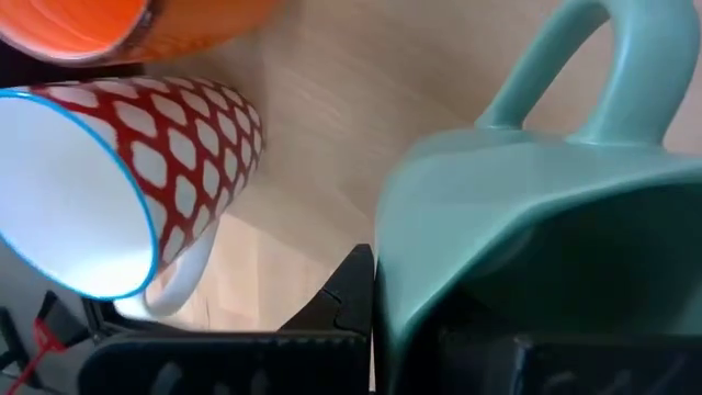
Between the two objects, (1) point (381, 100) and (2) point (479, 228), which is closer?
(2) point (479, 228)

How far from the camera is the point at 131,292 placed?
5.48 inches

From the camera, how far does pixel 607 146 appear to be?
7.6 centimetres

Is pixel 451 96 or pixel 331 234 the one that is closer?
pixel 451 96

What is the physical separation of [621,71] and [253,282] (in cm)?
31.9

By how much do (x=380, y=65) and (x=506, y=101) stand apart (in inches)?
3.25

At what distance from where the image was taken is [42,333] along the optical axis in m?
0.446

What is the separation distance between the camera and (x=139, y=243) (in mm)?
127

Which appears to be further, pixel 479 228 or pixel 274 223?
pixel 274 223

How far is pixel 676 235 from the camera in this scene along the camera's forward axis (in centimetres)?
8.8

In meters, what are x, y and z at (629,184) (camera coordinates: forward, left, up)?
(0.064, -0.050, 0.003)

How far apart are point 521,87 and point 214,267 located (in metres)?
0.310

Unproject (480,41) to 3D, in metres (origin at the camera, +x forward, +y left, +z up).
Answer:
(0.165, -0.060, 0.074)

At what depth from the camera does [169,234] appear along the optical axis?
130mm

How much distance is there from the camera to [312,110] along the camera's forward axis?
0.200 meters

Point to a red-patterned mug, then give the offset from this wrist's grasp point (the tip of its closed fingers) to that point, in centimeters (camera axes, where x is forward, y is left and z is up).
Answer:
[177, 155], offset (2.5, 7.7, 3.6)

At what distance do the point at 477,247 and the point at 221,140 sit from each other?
0.131 m

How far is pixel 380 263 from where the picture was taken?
9.2 centimetres
